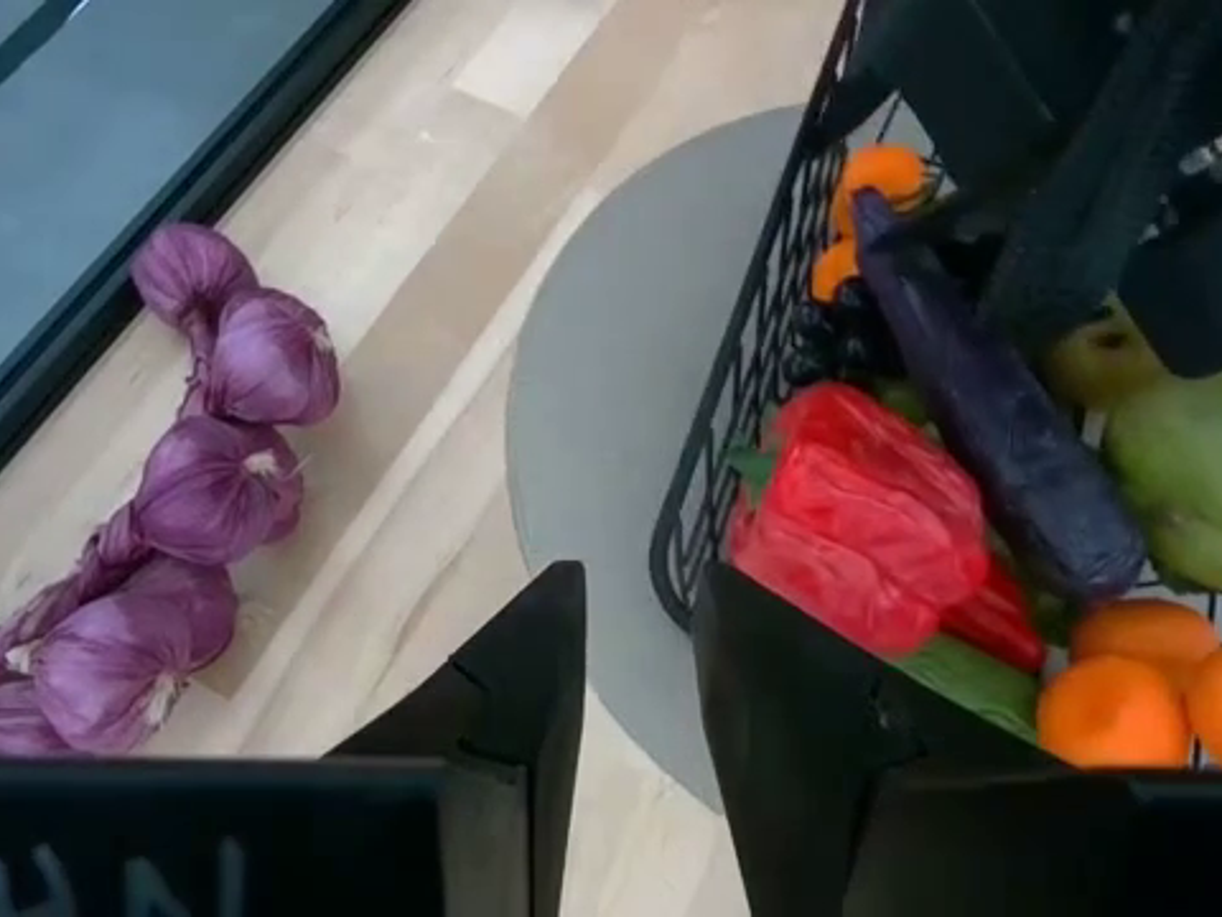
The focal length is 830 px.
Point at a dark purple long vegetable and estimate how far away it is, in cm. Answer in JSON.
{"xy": [1075, 551], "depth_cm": 23.8}
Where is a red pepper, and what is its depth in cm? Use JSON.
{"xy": [859, 538], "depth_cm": 24.9}
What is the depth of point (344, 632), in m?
0.335
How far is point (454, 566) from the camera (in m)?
0.345
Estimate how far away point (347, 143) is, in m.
0.428
